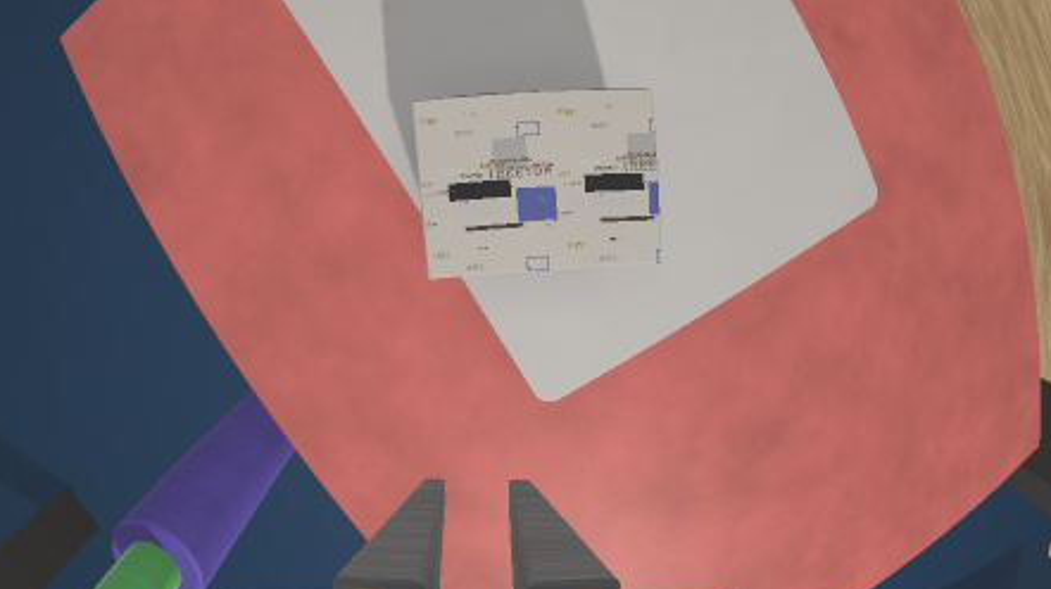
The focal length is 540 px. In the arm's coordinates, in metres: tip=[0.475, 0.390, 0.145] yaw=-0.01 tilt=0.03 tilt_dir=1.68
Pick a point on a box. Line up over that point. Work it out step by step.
Box: at (538, 181)
Going straight down, the gripper lands at: (479, 317)
Error right in the picture ≈ 0.025 m
Error up in the picture ≈ 0.078 m
Picture right, in the arm's axes = (cos(yaw), sin(yaw)) = (cos(-0.01), sin(-0.01)) = (1.000, -0.010)
Picture up, in the arm's axes = (-sin(yaw), cos(yaw)) = (0.010, 1.000)
Move = error right × picture right + error up × picture up = 0.025 × (1.000, -0.010) + 0.078 × (0.010, 1.000) = (0.026, 0.078) m
Target = tip + move = (0.475, 0.390) + (0.026, 0.078) = (0.501, 0.468) m
Distance to move = √(0.026² + 0.078²) = 0.082 m
Lined up already (within 0.02 m)? 0.082 ≥ 0.02, so no
